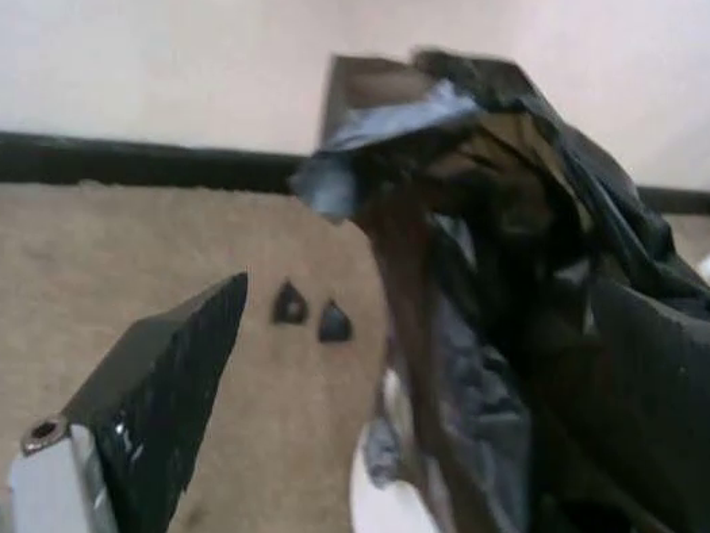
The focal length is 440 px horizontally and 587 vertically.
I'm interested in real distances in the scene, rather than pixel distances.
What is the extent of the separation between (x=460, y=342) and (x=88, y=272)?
0.44 meters

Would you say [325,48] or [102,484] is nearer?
[102,484]

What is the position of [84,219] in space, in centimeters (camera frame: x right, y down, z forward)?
(-31.0, -4.0, 52.1)

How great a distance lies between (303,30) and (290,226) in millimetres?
197

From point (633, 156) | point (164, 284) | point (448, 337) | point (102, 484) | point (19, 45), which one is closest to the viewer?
point (102, 484)

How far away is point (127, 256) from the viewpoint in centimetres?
51.7

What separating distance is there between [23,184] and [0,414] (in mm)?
208

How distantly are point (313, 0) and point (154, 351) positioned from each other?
429 millimetres

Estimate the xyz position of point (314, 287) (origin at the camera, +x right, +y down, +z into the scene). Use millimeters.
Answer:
(-50, 21, 573)

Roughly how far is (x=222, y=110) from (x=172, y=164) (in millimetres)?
88

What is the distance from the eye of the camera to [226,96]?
512 mm

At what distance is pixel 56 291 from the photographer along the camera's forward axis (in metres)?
0.48

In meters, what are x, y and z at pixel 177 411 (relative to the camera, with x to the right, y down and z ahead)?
(-0.036, 0.023, 0.091)

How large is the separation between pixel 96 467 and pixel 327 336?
1.566ft

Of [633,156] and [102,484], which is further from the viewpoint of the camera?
[633,156]

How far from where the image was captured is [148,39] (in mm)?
451

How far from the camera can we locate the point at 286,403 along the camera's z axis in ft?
1.63

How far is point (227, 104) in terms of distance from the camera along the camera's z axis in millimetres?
519

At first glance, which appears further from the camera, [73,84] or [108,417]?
[73,84]

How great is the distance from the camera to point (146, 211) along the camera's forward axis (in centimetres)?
54.8

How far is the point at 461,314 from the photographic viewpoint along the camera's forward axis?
229mm

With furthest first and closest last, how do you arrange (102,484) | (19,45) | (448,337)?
1. (19,45)
2. (448,337)
3. (102,484)

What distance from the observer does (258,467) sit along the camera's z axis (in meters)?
0.46
